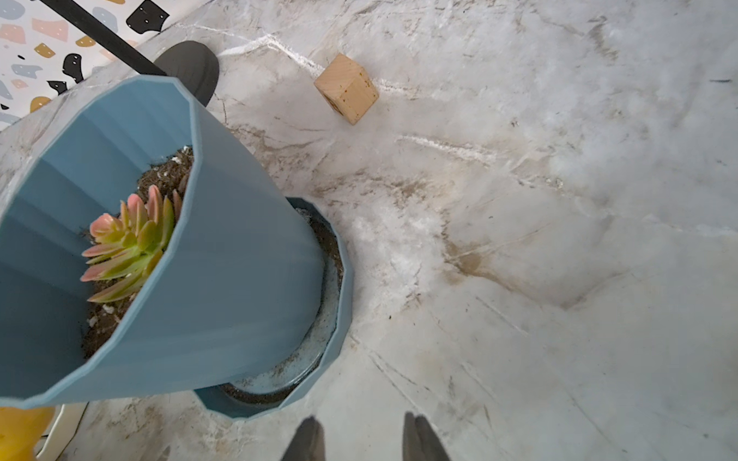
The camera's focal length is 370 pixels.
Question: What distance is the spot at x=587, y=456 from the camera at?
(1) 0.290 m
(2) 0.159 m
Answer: (2) 0.159 m

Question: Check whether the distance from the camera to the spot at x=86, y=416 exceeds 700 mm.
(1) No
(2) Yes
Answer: (1) No

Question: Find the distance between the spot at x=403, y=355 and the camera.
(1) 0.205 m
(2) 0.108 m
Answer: (1) 0.205 m

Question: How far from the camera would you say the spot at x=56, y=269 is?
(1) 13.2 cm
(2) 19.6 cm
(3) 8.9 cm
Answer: (2) 19.6 cm

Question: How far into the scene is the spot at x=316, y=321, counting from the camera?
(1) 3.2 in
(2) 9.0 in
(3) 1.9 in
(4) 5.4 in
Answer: (2) 9.0 in

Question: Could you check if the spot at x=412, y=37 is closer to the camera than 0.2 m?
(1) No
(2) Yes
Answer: (1) No

